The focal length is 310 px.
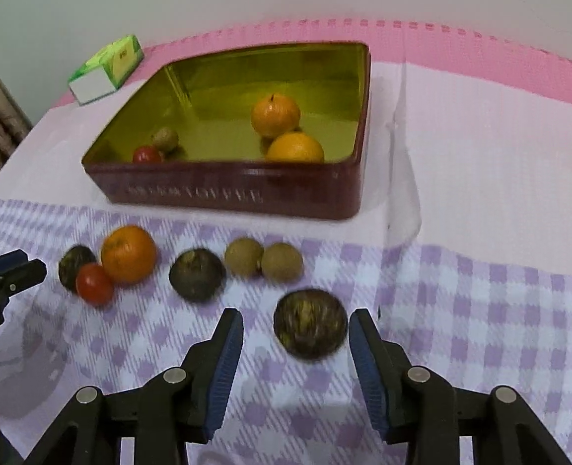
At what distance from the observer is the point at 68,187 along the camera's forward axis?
29.5 cm

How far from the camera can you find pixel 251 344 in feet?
0.54

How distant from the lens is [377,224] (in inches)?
7.53

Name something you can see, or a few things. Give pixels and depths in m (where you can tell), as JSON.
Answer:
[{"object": "red tomato", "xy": [95, 282], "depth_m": 0.179}, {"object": "gold-lined red tin", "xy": [238, 194], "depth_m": 0.199}, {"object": "small red fruit", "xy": [147, 156]}, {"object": "small brown fruit", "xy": [164, 139], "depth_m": 0.259}, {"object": "dark fruit", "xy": [310, 322], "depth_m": 0.141}]

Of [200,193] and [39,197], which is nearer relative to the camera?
[200,193]

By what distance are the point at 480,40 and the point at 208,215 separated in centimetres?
44.3

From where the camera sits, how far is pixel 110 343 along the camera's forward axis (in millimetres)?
178

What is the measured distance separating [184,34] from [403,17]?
40.0 centimetres

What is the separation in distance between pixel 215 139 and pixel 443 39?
0.34 meters

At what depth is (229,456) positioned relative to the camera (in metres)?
0.13

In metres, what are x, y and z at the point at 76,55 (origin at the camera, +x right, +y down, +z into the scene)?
(-0.544, -0.458, 0.552)

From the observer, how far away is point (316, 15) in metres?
0.40

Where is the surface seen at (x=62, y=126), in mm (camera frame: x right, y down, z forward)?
(-393, -187, 408)

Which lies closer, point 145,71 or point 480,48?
point 480,48

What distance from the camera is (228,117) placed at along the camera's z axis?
291mm

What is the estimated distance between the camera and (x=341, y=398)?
13.9cm

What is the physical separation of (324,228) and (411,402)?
0.457 feet

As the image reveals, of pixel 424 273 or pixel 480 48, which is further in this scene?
pixel 480 48
